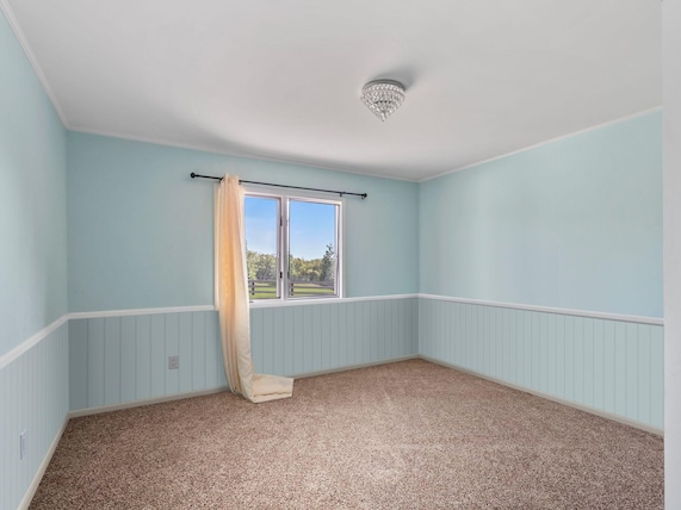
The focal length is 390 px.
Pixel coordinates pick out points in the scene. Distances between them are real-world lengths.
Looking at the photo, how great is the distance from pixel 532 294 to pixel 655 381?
1153mm

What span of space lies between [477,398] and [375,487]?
5.61ft

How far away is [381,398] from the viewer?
11.6 ft

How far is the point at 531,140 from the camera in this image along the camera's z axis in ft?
11.3

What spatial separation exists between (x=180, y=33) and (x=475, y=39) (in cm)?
145

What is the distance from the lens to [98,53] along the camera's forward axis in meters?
2.10

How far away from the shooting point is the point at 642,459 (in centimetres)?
238

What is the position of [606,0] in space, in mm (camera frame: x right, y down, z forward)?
(1135, -1086, 1619)

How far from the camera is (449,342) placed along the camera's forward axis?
4.55m

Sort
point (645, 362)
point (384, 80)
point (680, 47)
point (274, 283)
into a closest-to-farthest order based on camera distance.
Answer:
1. point (680, 47)
2. point (384, 80)
3. point (645, 362)
4. point (274, 283)

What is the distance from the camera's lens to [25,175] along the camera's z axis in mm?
2094

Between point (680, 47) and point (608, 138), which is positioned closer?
point (680, 47)

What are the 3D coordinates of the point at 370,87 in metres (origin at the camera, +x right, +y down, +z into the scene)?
(0.18, -1.01, 2.33)

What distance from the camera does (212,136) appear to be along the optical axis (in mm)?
3418

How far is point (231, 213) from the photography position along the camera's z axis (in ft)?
12.2

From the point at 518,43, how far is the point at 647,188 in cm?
169

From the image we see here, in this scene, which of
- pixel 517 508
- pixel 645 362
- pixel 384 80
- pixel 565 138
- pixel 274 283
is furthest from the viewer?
pixel 274 283

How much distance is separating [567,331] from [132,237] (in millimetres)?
3901

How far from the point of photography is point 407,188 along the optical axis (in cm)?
505

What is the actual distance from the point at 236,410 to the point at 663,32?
137 inches

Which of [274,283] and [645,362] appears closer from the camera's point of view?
[645,362]

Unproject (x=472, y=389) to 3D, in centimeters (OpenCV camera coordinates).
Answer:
(130, 131, 375)

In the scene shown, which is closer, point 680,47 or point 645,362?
point 680,47
